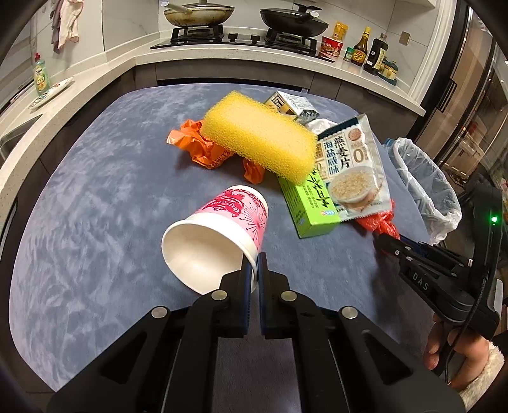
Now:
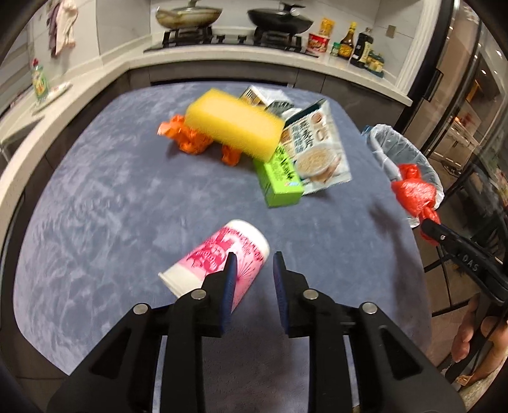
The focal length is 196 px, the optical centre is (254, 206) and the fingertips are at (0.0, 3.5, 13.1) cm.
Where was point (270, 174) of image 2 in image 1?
[304, 200]
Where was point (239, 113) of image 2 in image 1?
[267, 123]
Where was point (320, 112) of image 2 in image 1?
[358, 129]
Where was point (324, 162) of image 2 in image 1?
[362, 188]
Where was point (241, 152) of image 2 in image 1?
[266, 170]
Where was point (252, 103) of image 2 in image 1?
[279, 111]
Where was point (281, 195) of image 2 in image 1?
[317, 226]
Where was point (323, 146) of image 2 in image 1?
[362, 169]
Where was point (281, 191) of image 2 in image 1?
[317, 222]
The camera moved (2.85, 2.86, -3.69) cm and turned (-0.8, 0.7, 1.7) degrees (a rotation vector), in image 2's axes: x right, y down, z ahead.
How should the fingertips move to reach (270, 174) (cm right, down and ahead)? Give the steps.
Match in image 1: (304, 200)
Lens distortion: small
Corrected for the turn = (304, 200) rotated by (0.8, -0.7, -1.7) degrees = (301, 196)
Shift in x = 301 − 270 = 31 px
Pixels from centre = 301 − 254 = 47 px
Depth = (focal length × move right − pixels from centre × move ahead) / shift = (196 × 2.85 − 47 × (-3.69)) / 31 = (558.6 − (-173.43)) / 31 = 732.03 / 31 = 23.6 cm
Right of the camera = (x − centre x) × depth / focal length = (270 − 254) × 23.6 / 196 = 1.9 cm
Down from the camera = (y − centre y) × depth / focal length = (174 − 206) × 23.6 / 196 = -3.9 cm
Offset = (right, down, depth) − fingertips = (1.9, -3.9, 23.6) − (0.0, 3.5, 13.1) = (1.9, -7.4, 10.5) cm
Would closing now pinch that exact spot? no
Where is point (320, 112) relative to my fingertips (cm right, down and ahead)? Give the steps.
Match in image 1: (358, 129)
Lens distortion: too large to triangulate
Depth by eye ≈ 22.8 cm
Right of the camera ≈ 8.7 cm
Down from the camera ≈ -12.4 cm
Offset = (right, down, depth) − fingertips = (8.7, -12.4, 22.8) − (0.0, 3.5, 13.1) = (8.7, -15.9, 9.7) cm
Would closing now pinch that exact spot? no
